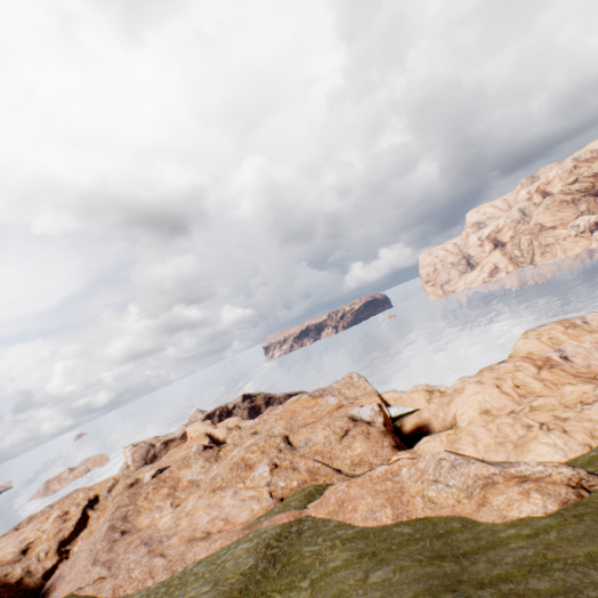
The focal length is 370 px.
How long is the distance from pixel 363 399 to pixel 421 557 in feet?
186

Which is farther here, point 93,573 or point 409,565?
point 93,573

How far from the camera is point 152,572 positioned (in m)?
28.2

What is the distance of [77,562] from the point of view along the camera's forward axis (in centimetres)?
4234

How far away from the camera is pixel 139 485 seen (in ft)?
177

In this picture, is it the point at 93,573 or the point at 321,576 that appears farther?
the point at 93,573

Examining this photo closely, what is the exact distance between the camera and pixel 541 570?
38.6 ft

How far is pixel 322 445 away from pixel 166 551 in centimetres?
1991

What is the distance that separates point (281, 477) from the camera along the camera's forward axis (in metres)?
38.3

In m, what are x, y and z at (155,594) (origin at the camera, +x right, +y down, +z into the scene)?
(-9.66, 19.87, 24.04)

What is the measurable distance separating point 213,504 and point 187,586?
1565cm

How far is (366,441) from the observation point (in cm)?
4058

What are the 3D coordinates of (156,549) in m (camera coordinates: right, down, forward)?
(-12.58, 22.18, 31.56)

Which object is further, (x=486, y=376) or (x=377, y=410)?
(x=377, y=410)

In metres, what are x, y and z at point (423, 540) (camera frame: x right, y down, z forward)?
(5.80, 11.41, 17.52)

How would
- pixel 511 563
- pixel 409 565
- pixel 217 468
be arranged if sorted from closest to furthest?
pixel 511 563, pixel 409 565, pixel 217 468

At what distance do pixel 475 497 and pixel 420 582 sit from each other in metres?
8.75

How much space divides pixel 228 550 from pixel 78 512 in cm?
4698

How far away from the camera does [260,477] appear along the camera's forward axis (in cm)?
3888

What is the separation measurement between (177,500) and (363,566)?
123 feet

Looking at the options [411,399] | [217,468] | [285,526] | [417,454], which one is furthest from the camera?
[411,399]

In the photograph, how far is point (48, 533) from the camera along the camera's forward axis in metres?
54.0

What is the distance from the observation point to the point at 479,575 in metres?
12.3
